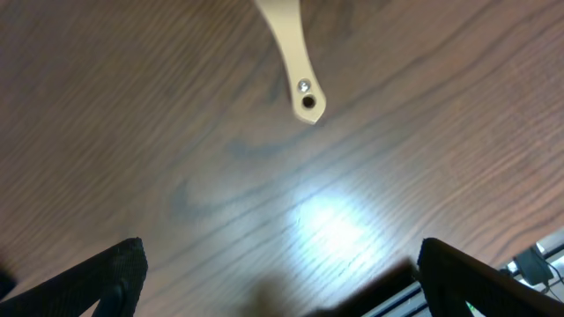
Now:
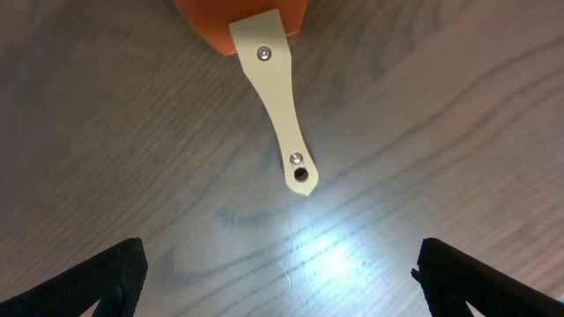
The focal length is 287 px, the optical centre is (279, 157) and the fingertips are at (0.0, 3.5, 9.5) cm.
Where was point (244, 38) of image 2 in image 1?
out of view
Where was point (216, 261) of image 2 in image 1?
[226, 194]
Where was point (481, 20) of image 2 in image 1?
out of view
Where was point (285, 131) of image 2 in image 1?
[294, 58]
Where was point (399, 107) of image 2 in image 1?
[405, 36]
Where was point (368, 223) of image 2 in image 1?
[373, 155]
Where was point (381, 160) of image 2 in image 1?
[386, 90]
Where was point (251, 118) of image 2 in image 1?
[260, 48]
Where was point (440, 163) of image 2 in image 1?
[444, 94]
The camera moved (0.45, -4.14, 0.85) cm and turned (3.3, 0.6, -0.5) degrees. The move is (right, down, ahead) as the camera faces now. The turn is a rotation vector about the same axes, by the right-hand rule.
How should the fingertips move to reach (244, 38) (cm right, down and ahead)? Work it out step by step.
Same point in image 1: out of view, so can't triangulate
Depth ≈ 18.4 cm
Right of the camera = (x - centre x) × depth / focal length = (244 - 279) × 18.4 / 287 = -2.2 cm
Down from the camera = (y - centre y) × depth / focal length = (38 - 157) × 18.4 / 287 = -7.6 cm
From the fingertips = (right, down, depth) - fingertips = (-2.2, -7.6, 18.4) - (0.0, 3.5, 9.5) = (-2.2, -11.1, 8.9) cm
Would closing now pinch that exact spot? no
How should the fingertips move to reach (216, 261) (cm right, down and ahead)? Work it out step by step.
Same point in image 1: (226, 194)
Lens distortion: small
Without the rotation = (226, 194) rotated by (-3.3, -0.6, 0.5) degrees = (222, 211)
Shift in y = 211 - 261 = -50 px
Pixels from centre = 211 - 157 = 54 px
Depth = (focal length × move down - pixels from centre × move ahead) / shift = (287 × (-4.14) - 54 × 0.85) / (-50) = (-1188.18 - 45.9) / (-50) = -1234.08 / (-50) = 24.7 cm
Right of the camera = (x - centre x) × depth / focal length = (216 - 279) × 24.7 / 287 = -5.4 cm
Down from the camera = (y - centre y) × depth / focal length = (261 - 157) × 24.7 / 287 = 9.0 cm
From the fingertips = (right, down, depth) - fingertips = (-5.4, 9.0, 24.7) - (0.0, 3.5, 9.5) = (-5.4, 5.5, 15.2) cm
Would closing now pinch that exact spot? no
